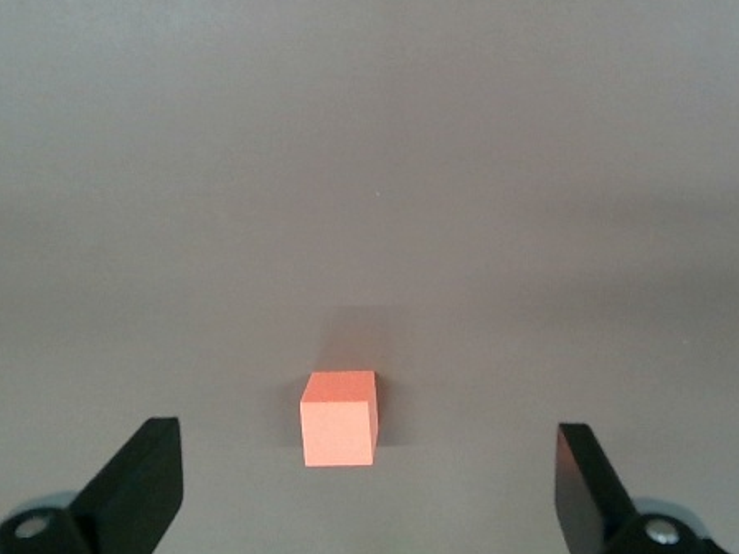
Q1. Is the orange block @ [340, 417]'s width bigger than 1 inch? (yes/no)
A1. yes

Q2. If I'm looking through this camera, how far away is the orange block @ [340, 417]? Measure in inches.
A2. 21.8

